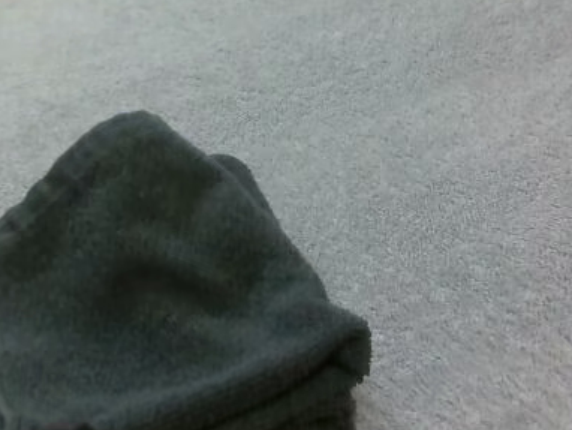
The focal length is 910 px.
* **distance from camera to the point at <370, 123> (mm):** 488
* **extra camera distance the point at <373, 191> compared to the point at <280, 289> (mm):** 105
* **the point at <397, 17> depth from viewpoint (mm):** 551
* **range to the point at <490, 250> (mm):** 411
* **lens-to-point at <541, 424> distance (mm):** 345
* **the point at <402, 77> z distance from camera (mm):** 510
